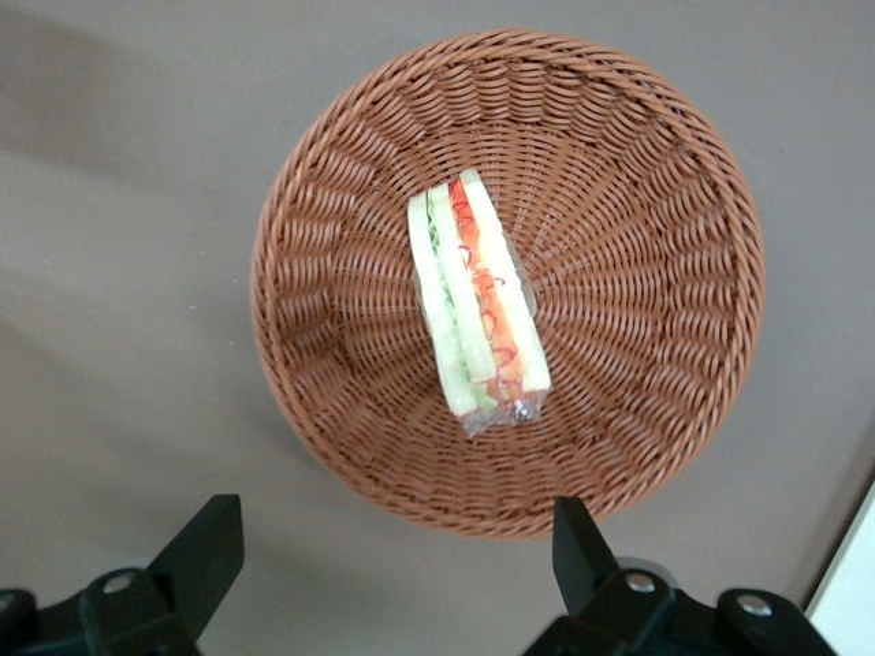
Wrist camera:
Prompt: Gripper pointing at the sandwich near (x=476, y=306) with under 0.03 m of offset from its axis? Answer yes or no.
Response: No.

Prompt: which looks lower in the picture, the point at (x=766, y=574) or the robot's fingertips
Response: The point at (x=766, y=574).

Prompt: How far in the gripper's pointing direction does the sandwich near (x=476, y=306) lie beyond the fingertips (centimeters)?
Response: 10.3

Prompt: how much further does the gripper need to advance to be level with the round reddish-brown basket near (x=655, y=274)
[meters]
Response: 0.188

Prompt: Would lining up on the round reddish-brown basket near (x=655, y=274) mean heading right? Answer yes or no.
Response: Yes.

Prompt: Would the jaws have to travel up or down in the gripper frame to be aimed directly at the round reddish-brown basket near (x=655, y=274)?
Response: up

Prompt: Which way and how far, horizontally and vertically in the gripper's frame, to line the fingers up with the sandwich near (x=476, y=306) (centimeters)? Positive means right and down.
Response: 3.0, -5.0

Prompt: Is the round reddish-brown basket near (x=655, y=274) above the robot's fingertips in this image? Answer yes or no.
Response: Yes.

